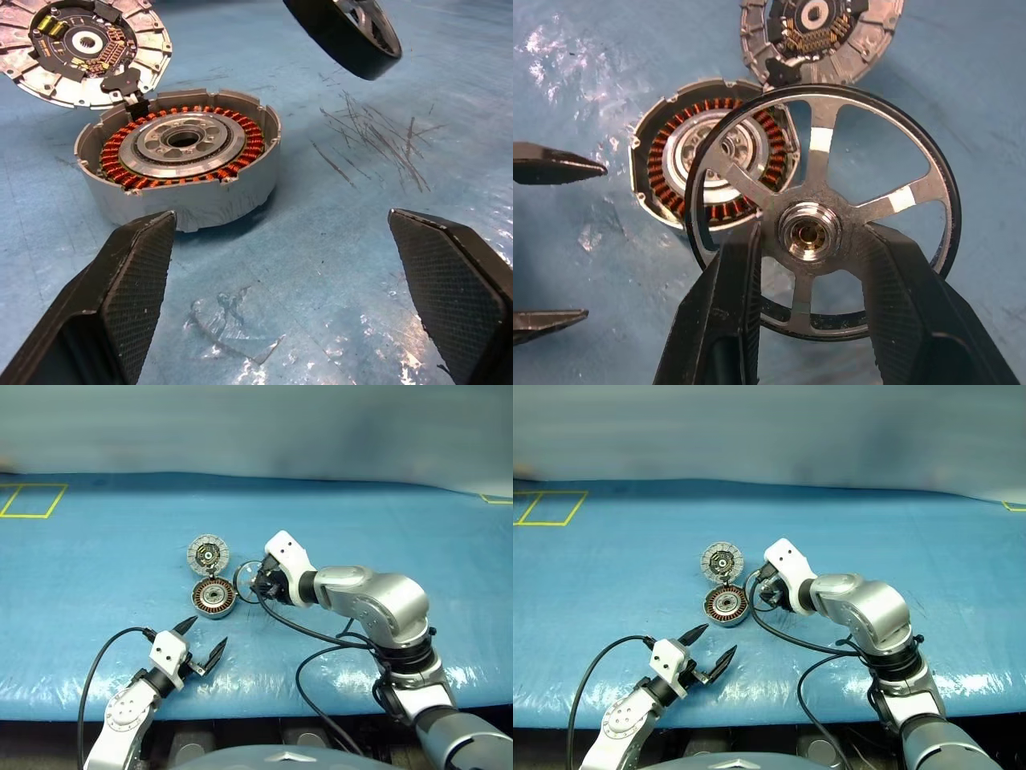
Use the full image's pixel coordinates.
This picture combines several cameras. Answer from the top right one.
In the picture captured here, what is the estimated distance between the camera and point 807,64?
186 millimetres

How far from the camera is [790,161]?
0.605 feet

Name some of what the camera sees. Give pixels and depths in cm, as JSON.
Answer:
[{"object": "rotor", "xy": [821, 210], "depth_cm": 9.6}]

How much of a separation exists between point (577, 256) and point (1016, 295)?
25.8 centimetres

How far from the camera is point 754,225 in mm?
89

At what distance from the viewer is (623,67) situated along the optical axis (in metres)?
0.267

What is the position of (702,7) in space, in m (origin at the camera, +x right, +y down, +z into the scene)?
(-0.057, -0.155, 0.281)

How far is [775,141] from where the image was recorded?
0.191m

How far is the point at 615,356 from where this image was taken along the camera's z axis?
0.188 m

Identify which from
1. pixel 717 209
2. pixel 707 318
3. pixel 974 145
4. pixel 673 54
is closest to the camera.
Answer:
pixel 707 318

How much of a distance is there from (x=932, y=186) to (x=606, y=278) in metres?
0.193

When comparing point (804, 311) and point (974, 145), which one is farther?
point (974, 145)

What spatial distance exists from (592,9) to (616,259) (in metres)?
0.230

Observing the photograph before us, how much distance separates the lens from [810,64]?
0.185 metres

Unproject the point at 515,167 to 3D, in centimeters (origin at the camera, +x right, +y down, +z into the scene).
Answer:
(-13.3, -1.3, 17.3)

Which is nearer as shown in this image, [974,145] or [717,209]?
[717,209]

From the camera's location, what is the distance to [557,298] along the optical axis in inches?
8.00

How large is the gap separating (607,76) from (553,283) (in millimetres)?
159
